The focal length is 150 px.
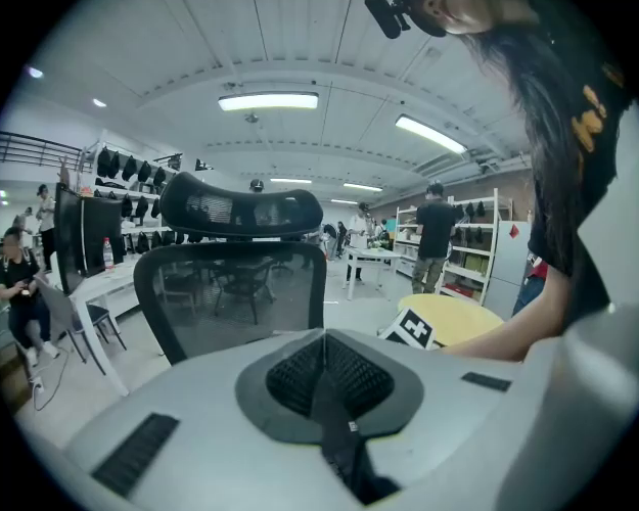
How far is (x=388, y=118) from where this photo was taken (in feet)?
5.621

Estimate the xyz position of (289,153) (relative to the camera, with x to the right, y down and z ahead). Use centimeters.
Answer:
(-65.1, -221.1, 296.9)

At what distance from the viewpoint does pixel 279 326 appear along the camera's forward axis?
1.451 ft

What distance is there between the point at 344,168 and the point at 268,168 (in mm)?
2185

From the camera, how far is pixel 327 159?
11.060ft

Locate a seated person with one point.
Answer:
[17, 286]

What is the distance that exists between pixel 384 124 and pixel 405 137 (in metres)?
0.509

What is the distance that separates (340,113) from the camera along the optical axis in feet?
5.924

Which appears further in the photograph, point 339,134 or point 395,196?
point 395,196

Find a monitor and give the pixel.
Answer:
(76, 235)

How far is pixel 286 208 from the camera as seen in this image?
379mm

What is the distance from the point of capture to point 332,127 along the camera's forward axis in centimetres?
216.8

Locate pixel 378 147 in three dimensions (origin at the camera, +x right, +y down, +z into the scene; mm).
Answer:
(1182, -2174, 2608)

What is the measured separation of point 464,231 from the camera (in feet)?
6.670

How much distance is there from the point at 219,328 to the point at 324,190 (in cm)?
500.7

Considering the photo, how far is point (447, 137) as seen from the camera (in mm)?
1354

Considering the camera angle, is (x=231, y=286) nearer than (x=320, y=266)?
Yes

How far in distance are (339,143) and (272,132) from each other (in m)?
1.331

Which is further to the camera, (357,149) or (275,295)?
(357,149)
